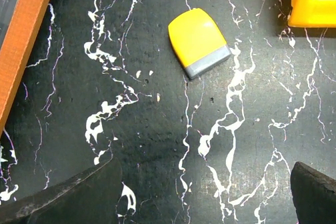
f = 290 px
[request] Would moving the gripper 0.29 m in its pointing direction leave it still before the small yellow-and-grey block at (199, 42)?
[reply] No
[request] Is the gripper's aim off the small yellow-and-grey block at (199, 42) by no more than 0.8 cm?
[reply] No
